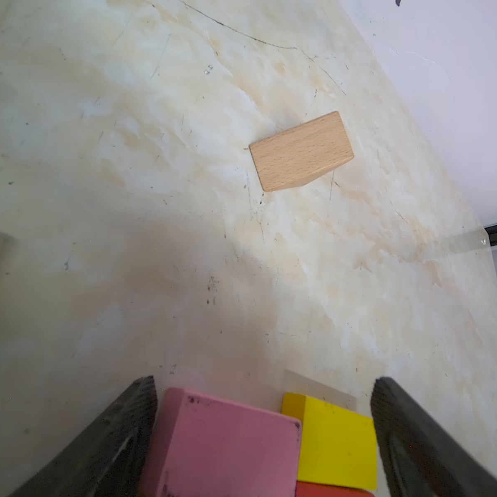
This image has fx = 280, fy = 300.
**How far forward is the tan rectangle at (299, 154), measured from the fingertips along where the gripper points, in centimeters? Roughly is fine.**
10 cm

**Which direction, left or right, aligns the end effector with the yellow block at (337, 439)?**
right

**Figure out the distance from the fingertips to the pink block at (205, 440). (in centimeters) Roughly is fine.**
2 cm

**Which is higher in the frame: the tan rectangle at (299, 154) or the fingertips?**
the tan rectangle at (299, 154)

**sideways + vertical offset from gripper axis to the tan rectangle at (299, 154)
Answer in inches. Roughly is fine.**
right by 1 in / up by 2 in

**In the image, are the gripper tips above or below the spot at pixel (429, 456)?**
above

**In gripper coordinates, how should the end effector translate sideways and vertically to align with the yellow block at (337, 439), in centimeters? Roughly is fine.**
right by 4 cm / down by 5 cm

